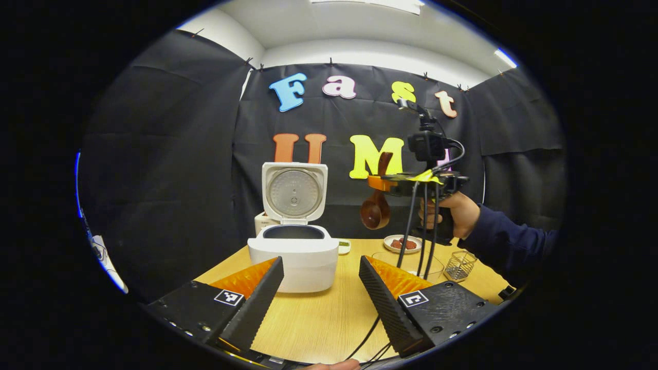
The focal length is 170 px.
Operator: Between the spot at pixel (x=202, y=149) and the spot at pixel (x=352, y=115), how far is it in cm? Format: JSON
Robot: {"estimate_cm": 87.1}
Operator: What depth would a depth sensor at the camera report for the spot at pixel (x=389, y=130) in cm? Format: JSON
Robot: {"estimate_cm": 89.7}
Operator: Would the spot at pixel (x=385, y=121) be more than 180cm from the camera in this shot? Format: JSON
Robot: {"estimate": false}
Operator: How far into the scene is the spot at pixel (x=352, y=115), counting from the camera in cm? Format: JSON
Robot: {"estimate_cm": 89.1}
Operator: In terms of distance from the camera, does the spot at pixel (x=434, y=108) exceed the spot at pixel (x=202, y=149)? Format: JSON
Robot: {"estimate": true}
